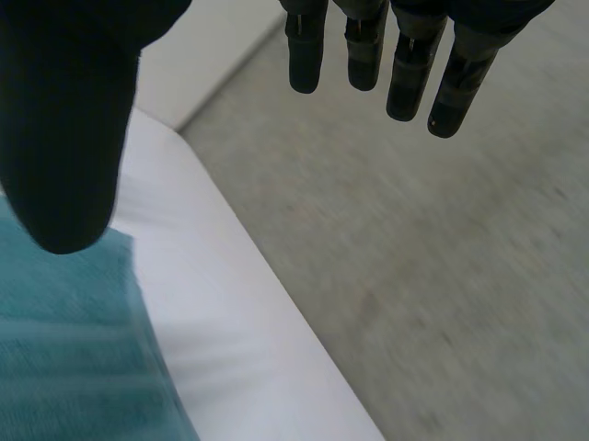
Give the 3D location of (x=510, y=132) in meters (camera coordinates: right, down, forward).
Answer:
(0.335, -0.130, 0.551)

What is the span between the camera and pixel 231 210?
29.39 inches

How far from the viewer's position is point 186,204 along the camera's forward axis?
0.62m

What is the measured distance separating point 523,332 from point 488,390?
0.10 metres

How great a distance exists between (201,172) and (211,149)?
0.07 m

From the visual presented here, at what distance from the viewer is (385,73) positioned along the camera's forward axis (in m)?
0.67

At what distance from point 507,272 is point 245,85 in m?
0.64

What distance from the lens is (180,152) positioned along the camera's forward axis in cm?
78.2

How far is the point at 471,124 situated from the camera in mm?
579

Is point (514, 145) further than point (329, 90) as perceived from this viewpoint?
No

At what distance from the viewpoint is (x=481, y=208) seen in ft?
1.80

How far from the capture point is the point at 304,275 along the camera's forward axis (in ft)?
2.16

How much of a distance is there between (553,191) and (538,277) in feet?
0.41

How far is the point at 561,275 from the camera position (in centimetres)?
48.6

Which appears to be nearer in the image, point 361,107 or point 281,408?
point 281,408

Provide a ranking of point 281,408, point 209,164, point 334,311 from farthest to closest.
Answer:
1. point 209,164
2. point 334,311
3. point 281,408

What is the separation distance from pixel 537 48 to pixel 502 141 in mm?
157

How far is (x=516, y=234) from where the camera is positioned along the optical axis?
520mm

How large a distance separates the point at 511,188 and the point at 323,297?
340 mm

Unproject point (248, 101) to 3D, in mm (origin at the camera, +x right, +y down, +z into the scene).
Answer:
(-94, -260, 810)

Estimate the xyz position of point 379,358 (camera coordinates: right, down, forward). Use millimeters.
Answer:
(139, 223, 570)

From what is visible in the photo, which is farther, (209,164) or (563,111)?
(209,164)

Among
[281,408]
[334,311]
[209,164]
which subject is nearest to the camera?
[281,408]
